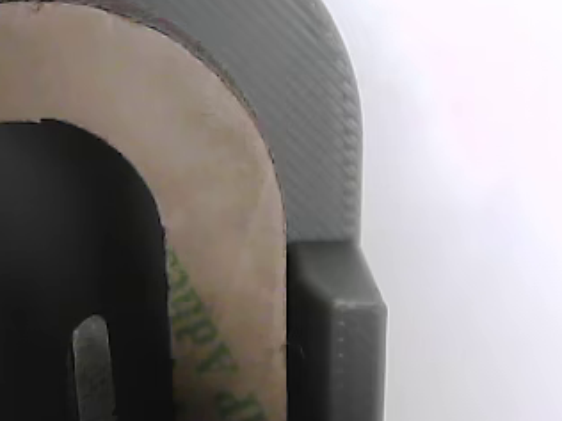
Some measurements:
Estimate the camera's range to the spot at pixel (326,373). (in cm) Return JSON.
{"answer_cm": 13.5}
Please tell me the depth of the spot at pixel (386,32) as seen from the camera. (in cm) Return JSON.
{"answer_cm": 19.7}
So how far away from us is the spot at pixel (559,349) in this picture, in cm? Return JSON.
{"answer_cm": 21.4}
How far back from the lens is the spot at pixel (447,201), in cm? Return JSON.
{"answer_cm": 20.5}
